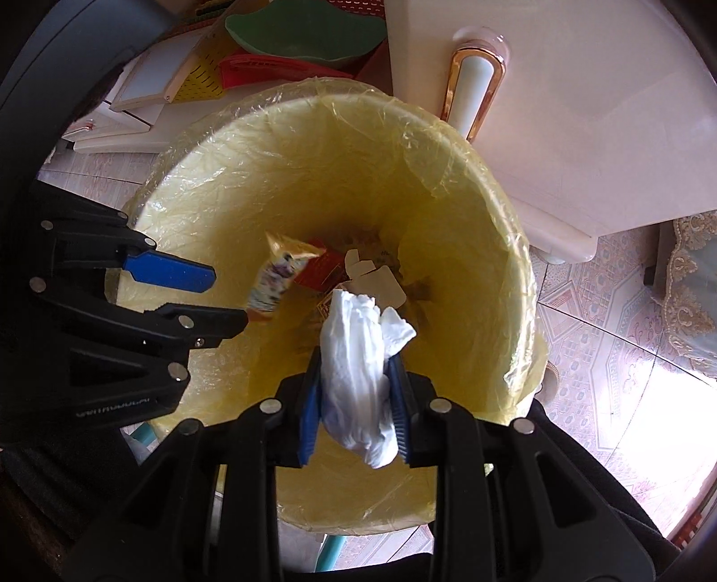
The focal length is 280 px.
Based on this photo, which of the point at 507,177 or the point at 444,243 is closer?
the point at 444,243

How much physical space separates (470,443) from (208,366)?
7.91 inches

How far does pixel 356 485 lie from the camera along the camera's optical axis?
0.463 feet

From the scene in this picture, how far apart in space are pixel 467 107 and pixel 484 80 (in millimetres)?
30

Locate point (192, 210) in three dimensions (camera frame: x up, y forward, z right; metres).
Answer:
(0.054, 0.161, -0.116)

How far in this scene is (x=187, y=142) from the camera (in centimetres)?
11.8

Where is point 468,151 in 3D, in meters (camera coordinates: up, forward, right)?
(0.056, 0.097, 0.045)

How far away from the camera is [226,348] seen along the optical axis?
210 mm

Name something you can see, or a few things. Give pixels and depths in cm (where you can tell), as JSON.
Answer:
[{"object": "gold snack wrapper", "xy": [279, 277]}, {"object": "red box", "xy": [322, 267], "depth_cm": 33.5}, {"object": "yellow plastic bag", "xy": [447, 187], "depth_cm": 10.6}, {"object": "gold-trimmed handle", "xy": [474, 80], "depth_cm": 10.8}, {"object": "white opened carton", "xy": [375, 279], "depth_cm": 33.7}, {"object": "green mat", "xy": [310, 31]}]

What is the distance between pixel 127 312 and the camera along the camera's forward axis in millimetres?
67

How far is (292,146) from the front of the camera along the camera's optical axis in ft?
0.48

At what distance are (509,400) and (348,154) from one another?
0.15 metres

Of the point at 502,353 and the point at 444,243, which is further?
the point at 444,243

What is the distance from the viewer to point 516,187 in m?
0.23

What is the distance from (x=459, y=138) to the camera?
0.10 m

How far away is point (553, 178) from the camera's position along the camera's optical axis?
0.593ft

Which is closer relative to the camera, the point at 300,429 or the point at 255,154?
the point at 300,429

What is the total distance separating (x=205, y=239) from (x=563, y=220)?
0.36 meters
